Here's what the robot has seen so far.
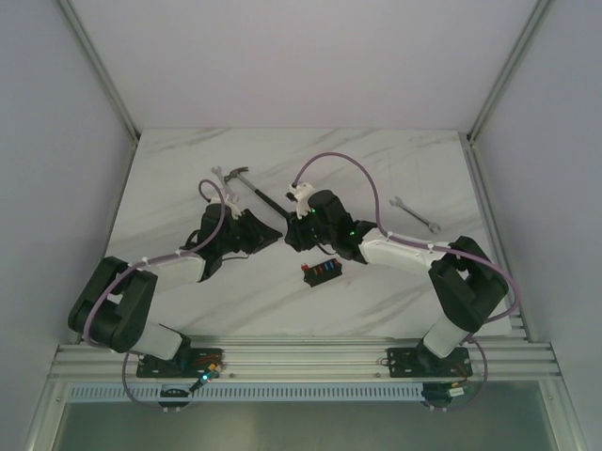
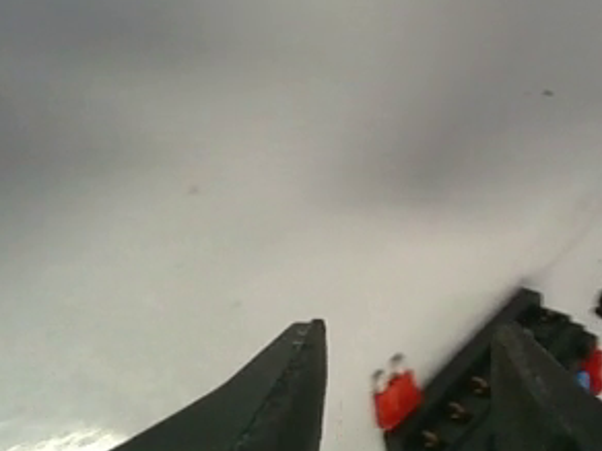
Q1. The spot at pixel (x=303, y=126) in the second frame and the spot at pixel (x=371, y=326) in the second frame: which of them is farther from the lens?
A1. the spot at pixel (x=371, y=326) in the second frame

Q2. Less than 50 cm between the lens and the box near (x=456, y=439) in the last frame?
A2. yes

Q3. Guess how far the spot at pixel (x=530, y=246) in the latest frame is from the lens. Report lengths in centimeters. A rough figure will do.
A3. approx. 31 cm

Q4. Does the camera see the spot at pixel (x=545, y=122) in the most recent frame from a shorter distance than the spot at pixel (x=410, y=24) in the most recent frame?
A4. no

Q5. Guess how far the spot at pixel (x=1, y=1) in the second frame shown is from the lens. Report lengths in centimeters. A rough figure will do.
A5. approx. 16 cm

